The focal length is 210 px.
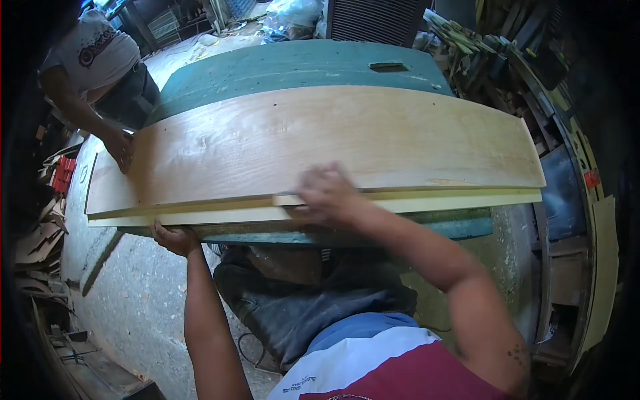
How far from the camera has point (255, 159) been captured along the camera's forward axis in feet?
1.422

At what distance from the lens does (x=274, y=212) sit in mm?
414

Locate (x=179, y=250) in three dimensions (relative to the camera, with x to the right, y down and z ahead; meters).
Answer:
(-0.364, 0.104, 0.431)

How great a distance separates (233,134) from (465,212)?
2.070ft

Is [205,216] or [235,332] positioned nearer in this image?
[205,216]

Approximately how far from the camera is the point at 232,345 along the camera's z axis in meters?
0.297

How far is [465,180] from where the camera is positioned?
427 millimetres

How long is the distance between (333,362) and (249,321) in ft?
1.125

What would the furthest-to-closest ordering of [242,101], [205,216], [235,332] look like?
[235,332] → [242,101] → [205,216]

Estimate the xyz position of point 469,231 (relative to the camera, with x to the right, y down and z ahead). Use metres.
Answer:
(0.396, 0.056, 0.435)

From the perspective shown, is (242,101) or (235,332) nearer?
(242,101)

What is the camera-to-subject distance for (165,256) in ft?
3.592

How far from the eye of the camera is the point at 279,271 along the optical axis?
104.5cm

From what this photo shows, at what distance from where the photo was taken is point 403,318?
42.9 cm

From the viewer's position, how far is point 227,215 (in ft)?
1.374

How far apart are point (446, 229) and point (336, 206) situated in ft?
0.975

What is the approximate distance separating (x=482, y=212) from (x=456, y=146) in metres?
0.203

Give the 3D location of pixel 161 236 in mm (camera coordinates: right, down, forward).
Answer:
(-407, 68, 407)

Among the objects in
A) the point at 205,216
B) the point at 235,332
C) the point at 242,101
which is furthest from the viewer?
the point at 235,332

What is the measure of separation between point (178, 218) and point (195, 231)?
2.25 inches

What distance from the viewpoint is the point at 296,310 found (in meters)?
0.489

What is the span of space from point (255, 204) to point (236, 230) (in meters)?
0.090
